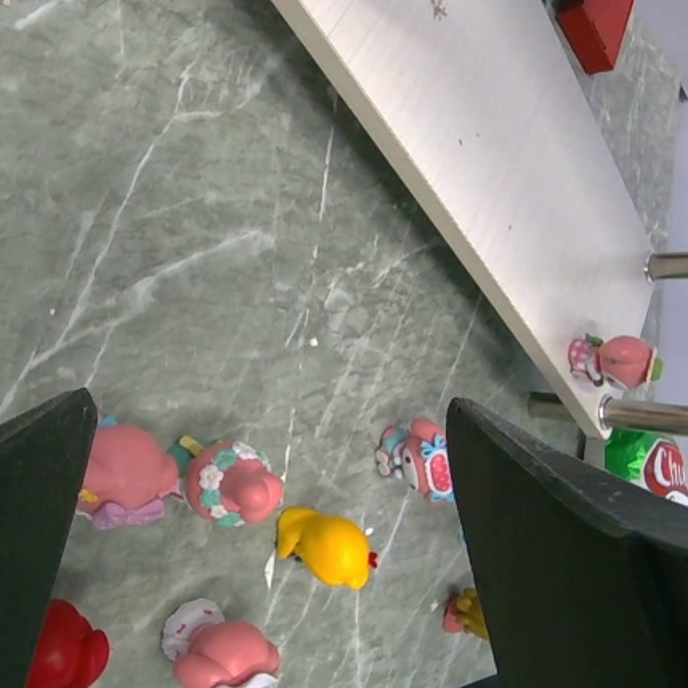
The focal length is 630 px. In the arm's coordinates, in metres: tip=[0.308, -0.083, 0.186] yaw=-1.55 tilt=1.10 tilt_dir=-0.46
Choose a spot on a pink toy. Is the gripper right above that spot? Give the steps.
Pink toy: pixel (223, 661)
Where the gripper would land: (17, 379)
Error right in the picture ≈ 0.083 m
Error up in the picture ≈ -0.135 m
Picture right, in the arm's axes = (cos(yaw), sin(yaw)) = (cos(-1.55), sin(-1.55)) = (0.021, -1.000)
Picture up, in the arm's axes = (-sin(yaw), cos(yaw)) = (1.000, 0.021)
Move = error right × picture right + error up × picture up = 0.083 × (0.021, -1.000) + (-0.135) × (1.000, 0.021) = (-0.133, -0.086) m
New position = tip + move = (0.308, -0.083) + (-0.133, -0.086) = (0.175, -0.169) m
Distance to move = √((-0.133)² + (-0.086)²) = 0.158 m
Lined up (within 0.02 m)? 0.158 ≥ 0.02, so no
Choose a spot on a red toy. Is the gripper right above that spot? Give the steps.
Red toy: pixel (71, 658)
Where the gripper would land: (17, 379)
Error right in the picture ≈ 0.008 m
Error up in the picture ≈ -0.110 m
Picture right, in the arm's axes = (cos(yaw), sin(yaw)) = (cos(-1.55), sin(-1.55)) = (0.021, -1.000)
Picture up, in the arm's axes = (-sin(yaw), cos(yaw)) = (1.000, 0.021)
Move = error right × picture right + error up × picture up = 0.008 × (0.021, -1.000) + (-0.110) × (1.000, 0.021) = (-0.110, -0.010) m
New position = tip + move = (0.308, -0.083) + (-0.110, -0.010) = (0.198, -0.093) m
Distance to move = √((-0.110)² + (-0.010)²) = 0.110 m
Lined up (within 0.02 m)? 0.110 ≥ 0.02, so no
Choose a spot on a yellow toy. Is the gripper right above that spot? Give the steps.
Yellow toy: pixel (331, 544)
Where the gripper would land: (17, 379)
Error right in the picture ≈ 0.157 m
Error up in the picture ≈ -0.093 m
Picture right, in the arm's axes = (cos(yaw), sin(yaw)) = (cos(-1.55), sin(-1.55)) = (0.021, -1.000)
Picture up, in the arm's axes = (-sin(yaw), cos(yaw)) = (1.000, 0.021)
Move = error right × picture right + error up × picture up = 0.157 × (0.021, -1.000) + (-0.093) × (1.000, 0.021) = (-0.090, -0.159) m
New position = tip + move = (0.308, -0.083) + (-0.090, -0.159) = (0.218, -0.242) m
Distance to move = √((-0.090)² + (-0.159)²) = 0.183 m
Lined up (within 0.02 m)? 0.183 ≥ 0.02, so no
